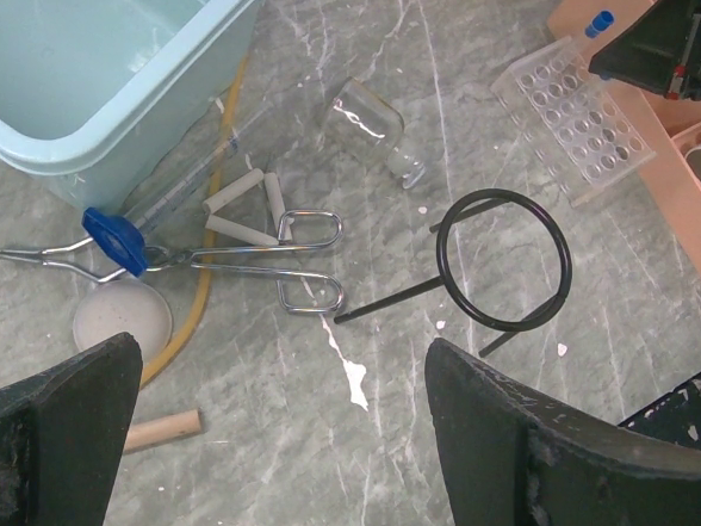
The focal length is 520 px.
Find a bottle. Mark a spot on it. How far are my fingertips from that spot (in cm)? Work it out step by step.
Where the fingertips would meet: at (281, 345), depth ~ 14.9 cm
Bottle: at (365, 125), depth ~ 40.3 cm
Ahead = object depth - fingertip depth = 40.3 - 14.9 = 25.4 cm
Right of the fingertips ~ 5.5 cm
Down from the fingertips ~ -14.2 cm
Distance = sqrt(ahead**2 + right**2 + down**2) = sqrt(25.4**2 + 5.5**2 + (-14.2)**2) = 29.6 cm
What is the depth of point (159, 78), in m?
0.245
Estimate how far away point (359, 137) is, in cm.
40.8
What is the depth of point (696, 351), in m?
0.442
